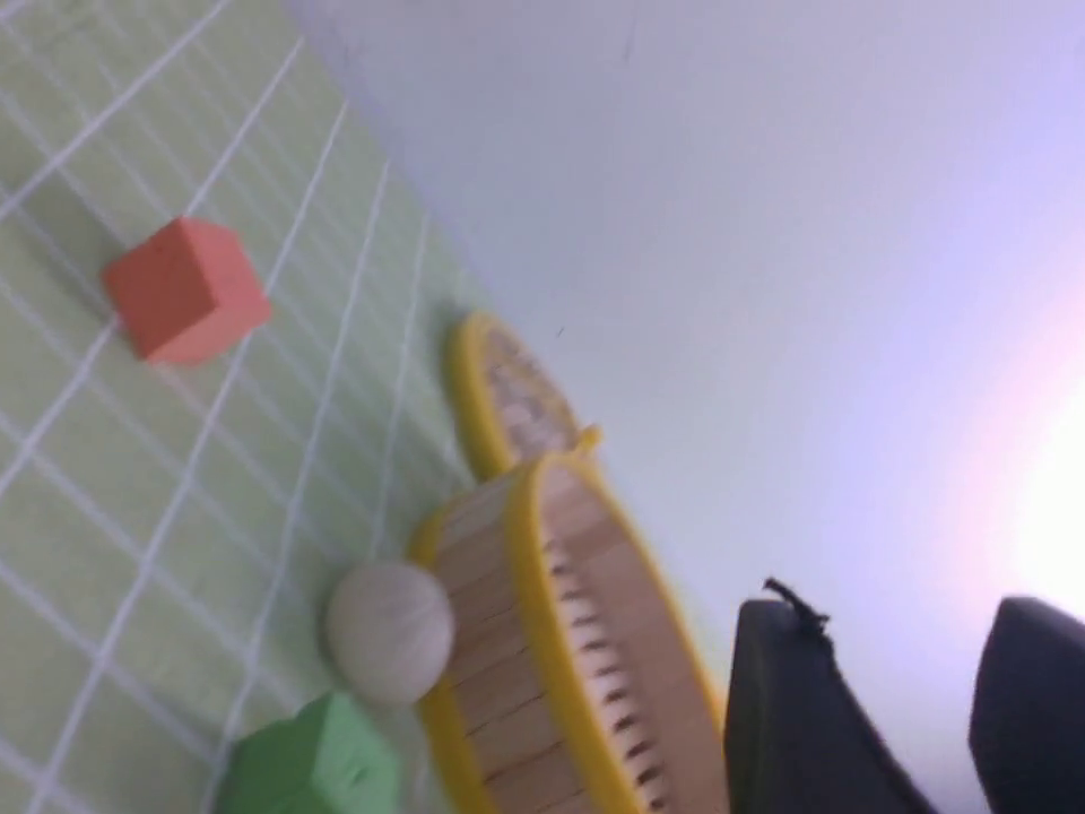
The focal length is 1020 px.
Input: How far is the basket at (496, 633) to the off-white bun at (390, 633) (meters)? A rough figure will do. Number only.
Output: 0.06
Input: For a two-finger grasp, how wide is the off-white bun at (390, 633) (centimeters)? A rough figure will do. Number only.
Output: 5
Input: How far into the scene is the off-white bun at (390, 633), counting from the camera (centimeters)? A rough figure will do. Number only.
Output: 36
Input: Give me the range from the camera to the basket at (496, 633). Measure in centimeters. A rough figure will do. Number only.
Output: 41
